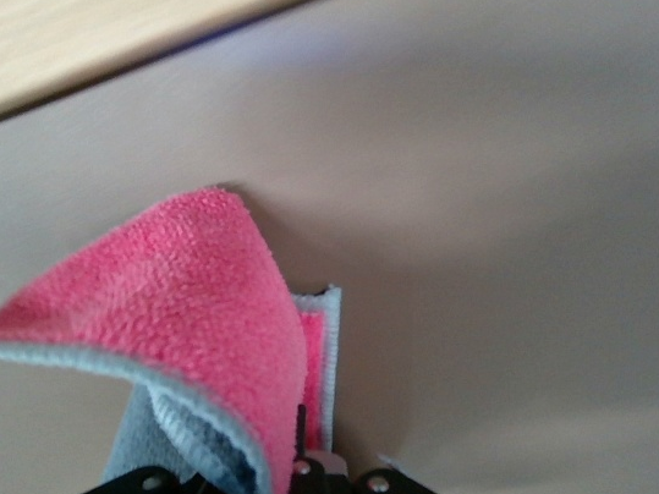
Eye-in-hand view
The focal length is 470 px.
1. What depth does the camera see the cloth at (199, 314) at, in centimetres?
approx. 11.0 centimetres
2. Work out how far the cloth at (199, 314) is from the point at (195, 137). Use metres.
approx. 0.061 metres
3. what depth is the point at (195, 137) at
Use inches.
approx. 5.7 inches
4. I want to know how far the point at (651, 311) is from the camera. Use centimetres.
approx. 15.9 centimetres
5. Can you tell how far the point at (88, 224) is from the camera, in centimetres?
approx. 15.5 centimetres
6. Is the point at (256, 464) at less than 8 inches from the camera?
yes
